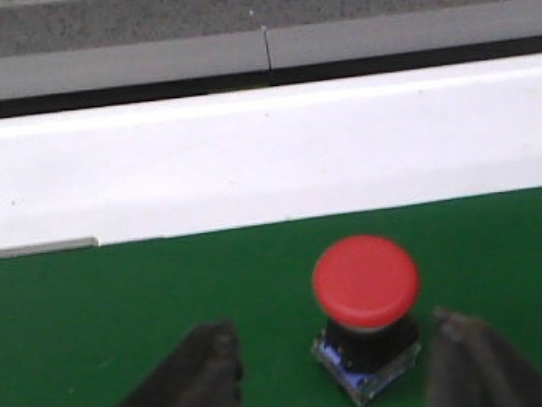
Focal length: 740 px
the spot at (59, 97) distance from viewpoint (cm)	53
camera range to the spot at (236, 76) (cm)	53
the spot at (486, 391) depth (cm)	9
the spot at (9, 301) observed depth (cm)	36
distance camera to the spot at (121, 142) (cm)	51
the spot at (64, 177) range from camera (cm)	49
